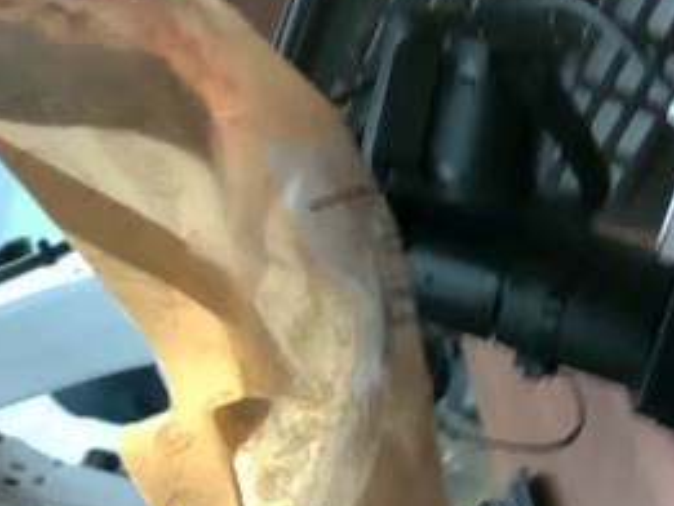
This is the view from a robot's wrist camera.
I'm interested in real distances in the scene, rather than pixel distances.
Length of the straight line joining the point at 107,321 and the point at 109,347?
1.2 centimeters

Tell me the distance from the camera to the point at 73,311.
A: 34.3 centimeters
B: 23.0 centimeters
A: 34.3 centimeters

Quick one: depth of the point at 628,52?
A: 23.4 centimeters
B: 50.9 centimeters
C: 10.8 centimeters
B: 50.9 centimeters

How much farther off is the point at 662,158 than the point at 107,321?
A: 20.4 centimeters
B: 7.4 centimeters
C: 10.4 centimeters
D: 14.5 centimeters
A: 20.4 centimeters

which one is more distant the point at 613,52 or the point at 533,45
A: the point at 613,52
B: the point at 533,45
A: the point at 613,52

How far away does the point at 109,347 sit from the point where this was shot?
A: 74.7 centimeters
B: 34.8 centimeters
C: 160.6 centimeters
B: 34.8 centimeters

What's the as-the-crow-flies distance from the point at 662,158 to the point at 613,52?
A: 8.2 centimeters
B: 12.9 centimeters
C: 20.2 centimeters
D: 31.7 centimeters
A: 8.2 centimeters

how far is it the point at 73,311 to the point at 533,45
A: 38.9 centimeters
B: 20.7 centimeters
B: 20.7 centimeters

